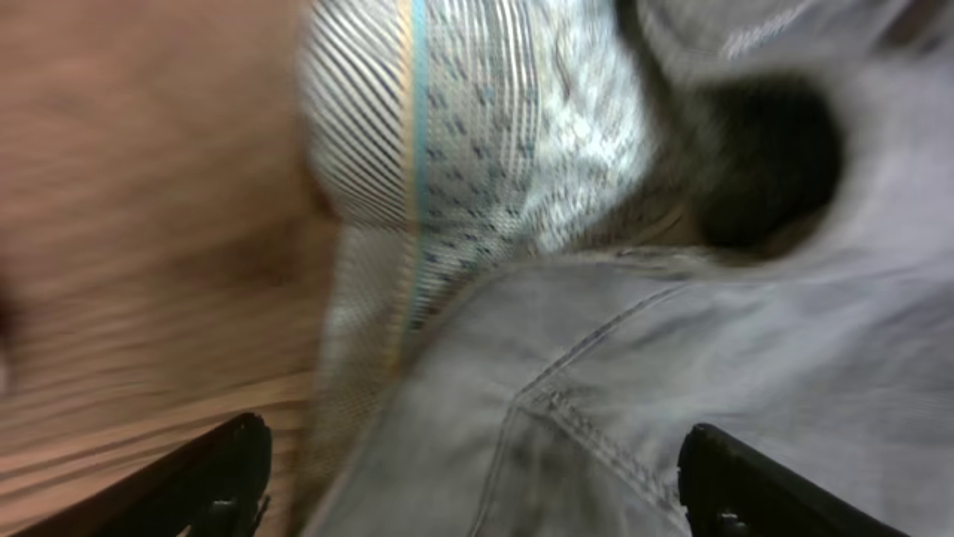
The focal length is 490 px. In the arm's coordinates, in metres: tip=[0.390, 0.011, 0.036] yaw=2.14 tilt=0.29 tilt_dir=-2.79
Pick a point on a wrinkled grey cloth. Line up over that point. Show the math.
Wrinkled grey cloth: at (601, 349)
Where the gripper would land: (466, 359)
Error right in the image ~ 0.040 m
Error up in the image ~ 0.003 m
Image right, in the arm's axes = (cos(yaw), sin(yaw)) = (cos(2.14), sin(2.14)) = (-0.539, 0.842)
Image up, in the arm's axes = (-sin(yaw), cos(yaw)) = (-0.842, -0.539)
Move = error right * image right + error up * image up = 0.040 * (-0.539, 0.842) + 0.003 * (-0.842, -0.539) = (-0.024, 0.032) m
Target = tip + move = (0.390, 0.011) + (-0.024, 0.032) = (0.366, 0.043) m
Distance to move = sqrt((-0.024)**2 + 0.032**2) = 0.040 m
Already lined up (within 0.02 m)? 0.040 >= 0.02, so no
